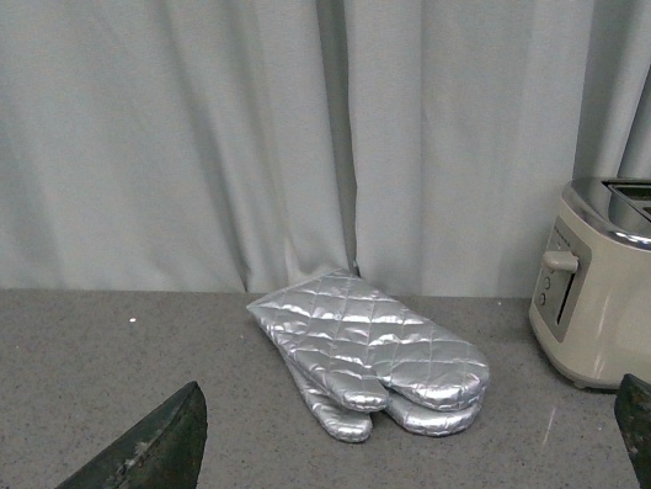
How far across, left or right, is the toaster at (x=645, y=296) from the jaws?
right 251 mm

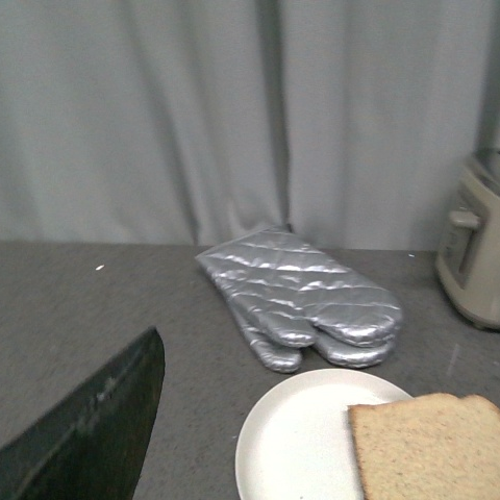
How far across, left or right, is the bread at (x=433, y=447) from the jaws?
right 116 mm

